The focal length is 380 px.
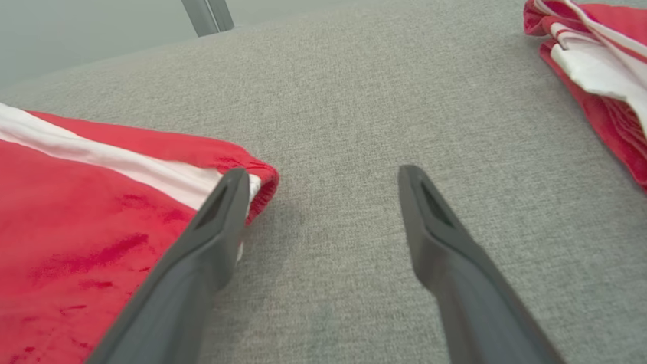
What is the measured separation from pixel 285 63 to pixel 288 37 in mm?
52

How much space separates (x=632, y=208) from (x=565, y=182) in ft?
0.082

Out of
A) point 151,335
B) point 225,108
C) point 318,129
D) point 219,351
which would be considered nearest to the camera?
point 151,335

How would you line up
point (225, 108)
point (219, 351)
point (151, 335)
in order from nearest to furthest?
point (151, 335) < point (219, 351) < point (225, 108)

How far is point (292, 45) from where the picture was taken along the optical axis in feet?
0.987

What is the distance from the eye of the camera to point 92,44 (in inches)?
26.45

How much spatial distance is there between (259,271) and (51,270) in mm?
95

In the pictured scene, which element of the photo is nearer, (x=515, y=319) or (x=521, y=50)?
(x=515, y=319)

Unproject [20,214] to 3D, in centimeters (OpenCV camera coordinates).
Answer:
(-15.5, 1.7, 18.6)

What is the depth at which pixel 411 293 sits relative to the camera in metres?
0.148

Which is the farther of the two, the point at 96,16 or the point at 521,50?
the point at 96,16

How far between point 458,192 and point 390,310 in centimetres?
6.2

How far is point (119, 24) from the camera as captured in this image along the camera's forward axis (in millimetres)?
649

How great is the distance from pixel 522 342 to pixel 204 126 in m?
0.214

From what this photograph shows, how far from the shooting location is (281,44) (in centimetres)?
30.9

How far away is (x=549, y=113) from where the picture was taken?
0.195 m

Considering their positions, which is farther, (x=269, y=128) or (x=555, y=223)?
(x=269, y=128)

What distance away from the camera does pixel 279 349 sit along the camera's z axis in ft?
0.470

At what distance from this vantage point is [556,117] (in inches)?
7.54

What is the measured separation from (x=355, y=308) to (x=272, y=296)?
0.033 metres

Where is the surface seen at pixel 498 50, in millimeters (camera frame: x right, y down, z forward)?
(113, -86, 242)

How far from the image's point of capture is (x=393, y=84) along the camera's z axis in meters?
0.234

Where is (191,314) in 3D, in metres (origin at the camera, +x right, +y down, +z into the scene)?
(-0.025, 0.025, 0.072)
